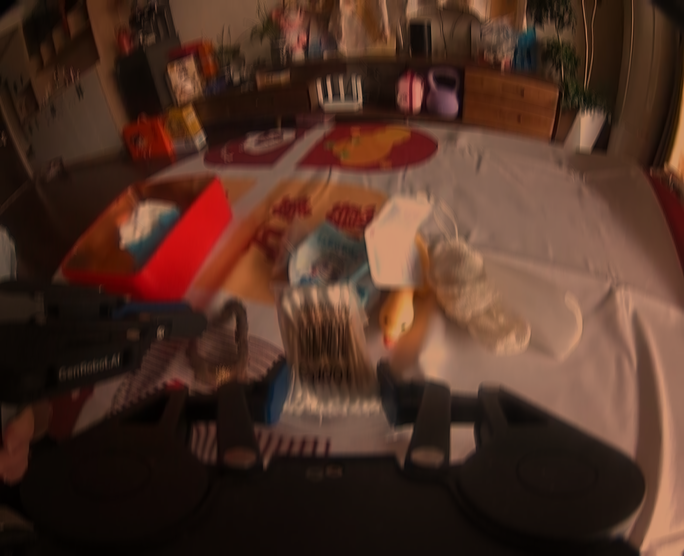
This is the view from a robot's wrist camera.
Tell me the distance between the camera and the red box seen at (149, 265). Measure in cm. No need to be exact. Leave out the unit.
26

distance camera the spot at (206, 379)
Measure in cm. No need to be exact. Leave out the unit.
24

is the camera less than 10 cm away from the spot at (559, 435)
yes

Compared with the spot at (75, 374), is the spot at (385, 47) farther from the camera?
yes

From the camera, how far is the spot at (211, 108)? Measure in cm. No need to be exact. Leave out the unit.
179

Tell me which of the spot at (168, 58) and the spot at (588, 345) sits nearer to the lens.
spot at (588, 345)

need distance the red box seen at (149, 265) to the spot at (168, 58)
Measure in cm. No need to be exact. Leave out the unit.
244

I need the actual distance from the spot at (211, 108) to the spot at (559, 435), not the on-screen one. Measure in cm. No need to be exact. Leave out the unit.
233

